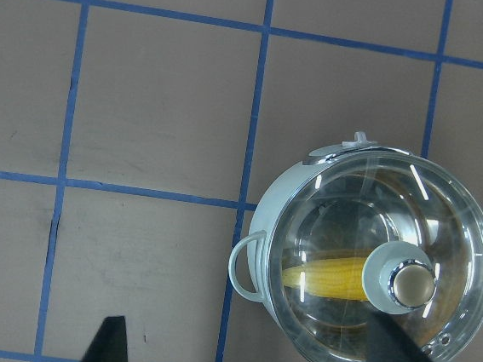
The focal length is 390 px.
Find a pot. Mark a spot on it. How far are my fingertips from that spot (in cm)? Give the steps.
Where the fingertips would meet: pixel (243, 323), depth ≈ 16.0 cm
Pot: pixel (278, 231), depth ≈ 39.9 cm
Ahead = object depth − fingertip depth = 39.9 − 16.0 = 23.9 cm
Right of the fingertips ≈ 5.4 cm
Down from the fingertips ≈ -0.6 cm
Distance = √(ahead² + right² + down²) = √(23.9² + 5.4² + (-0.6)²) = 24.5 cm
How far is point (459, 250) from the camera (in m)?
0.431
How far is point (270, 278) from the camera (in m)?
0.399
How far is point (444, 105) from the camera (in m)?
0.543
